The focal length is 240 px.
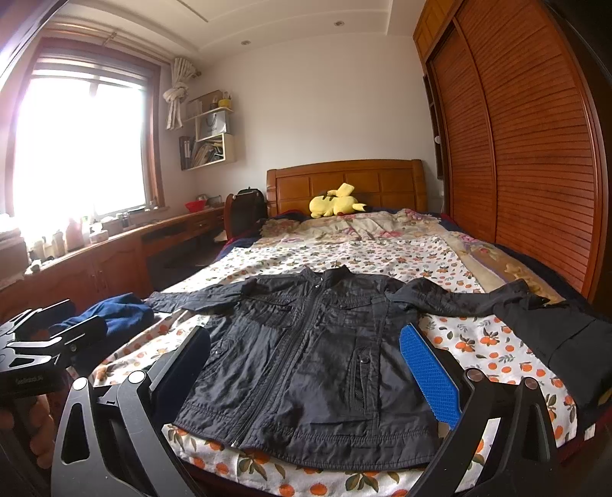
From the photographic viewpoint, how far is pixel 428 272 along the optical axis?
0.766 m

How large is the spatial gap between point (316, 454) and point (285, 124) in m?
2.411

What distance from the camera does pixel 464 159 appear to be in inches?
46.50

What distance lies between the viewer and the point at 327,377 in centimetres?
34.8

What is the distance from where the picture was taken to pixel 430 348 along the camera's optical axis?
0.267 ft

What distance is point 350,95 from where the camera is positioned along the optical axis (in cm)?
182.4

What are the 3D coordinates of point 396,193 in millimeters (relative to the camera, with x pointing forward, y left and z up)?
(1925, -793, 594)

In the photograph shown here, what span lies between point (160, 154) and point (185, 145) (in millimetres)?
330

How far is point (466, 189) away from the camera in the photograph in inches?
48.28

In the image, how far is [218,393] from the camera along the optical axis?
0.328 metres

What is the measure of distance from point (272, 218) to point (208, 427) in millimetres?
1805

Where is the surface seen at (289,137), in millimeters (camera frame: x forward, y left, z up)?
(2067, 166, 1191)

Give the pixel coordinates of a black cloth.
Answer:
(555, 337)

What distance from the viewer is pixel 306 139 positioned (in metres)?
2.047

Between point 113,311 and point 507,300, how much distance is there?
3.495 ft

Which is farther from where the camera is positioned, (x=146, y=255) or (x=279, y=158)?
(x=279, y=158)

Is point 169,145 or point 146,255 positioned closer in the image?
point 146,255

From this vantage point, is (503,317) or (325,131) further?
(325,131)
